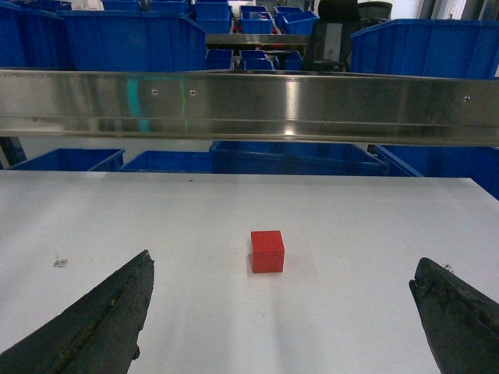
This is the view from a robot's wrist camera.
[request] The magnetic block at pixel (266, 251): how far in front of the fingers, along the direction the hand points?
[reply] About 19.4 centimeters.
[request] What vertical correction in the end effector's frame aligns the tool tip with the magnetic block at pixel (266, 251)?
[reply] 16.0 centimeters down.
